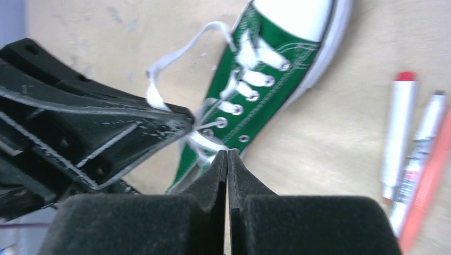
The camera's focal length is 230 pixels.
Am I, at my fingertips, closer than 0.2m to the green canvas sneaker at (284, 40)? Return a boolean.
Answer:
True
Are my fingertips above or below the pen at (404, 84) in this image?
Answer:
Below
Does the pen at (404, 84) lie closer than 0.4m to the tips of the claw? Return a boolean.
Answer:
True
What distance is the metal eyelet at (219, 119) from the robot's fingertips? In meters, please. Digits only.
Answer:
0.056
